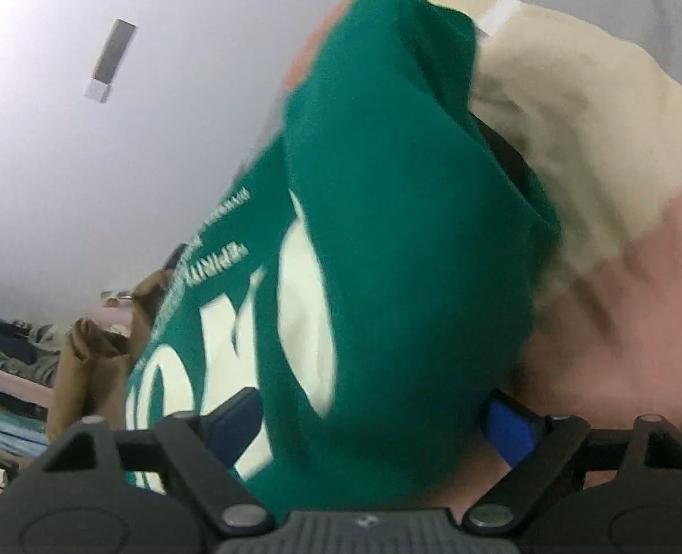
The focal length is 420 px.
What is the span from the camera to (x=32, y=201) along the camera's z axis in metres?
1.565

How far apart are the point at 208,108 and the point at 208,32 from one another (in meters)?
0.315

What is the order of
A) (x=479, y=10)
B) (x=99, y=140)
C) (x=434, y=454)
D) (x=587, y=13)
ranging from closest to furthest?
(x=434, y=454) < (x=587, y=13) < (x=479, y=10) < (x=99, y=140)

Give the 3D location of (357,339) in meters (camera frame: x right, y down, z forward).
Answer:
(0.004, 0.016, 0.111)

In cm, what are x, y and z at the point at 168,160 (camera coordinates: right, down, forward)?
(-72.9, -49.2, 162.5)

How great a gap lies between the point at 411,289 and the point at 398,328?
1.1 cm

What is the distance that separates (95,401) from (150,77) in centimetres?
128.5

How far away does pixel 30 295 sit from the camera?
187.2cm

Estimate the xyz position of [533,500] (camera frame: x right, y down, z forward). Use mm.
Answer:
(31, 37, 57)

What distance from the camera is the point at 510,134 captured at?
20.7cm

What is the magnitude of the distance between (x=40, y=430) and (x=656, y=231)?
198.3cm

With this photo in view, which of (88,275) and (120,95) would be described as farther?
(88,275)

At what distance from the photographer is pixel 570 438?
76 millimetres

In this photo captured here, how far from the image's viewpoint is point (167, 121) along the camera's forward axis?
152.1cm

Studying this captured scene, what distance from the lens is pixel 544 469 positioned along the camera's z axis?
6.6 centimetres

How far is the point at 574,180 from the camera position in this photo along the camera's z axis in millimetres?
164

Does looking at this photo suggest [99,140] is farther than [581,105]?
Yes

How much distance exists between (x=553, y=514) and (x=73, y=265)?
2.256 metres

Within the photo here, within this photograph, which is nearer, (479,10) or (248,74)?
(479,10)

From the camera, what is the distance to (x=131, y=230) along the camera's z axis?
5.863 feet

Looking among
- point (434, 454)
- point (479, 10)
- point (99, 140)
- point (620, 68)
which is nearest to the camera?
point (434, 454)

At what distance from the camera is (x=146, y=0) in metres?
1.195

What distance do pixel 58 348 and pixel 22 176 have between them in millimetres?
905
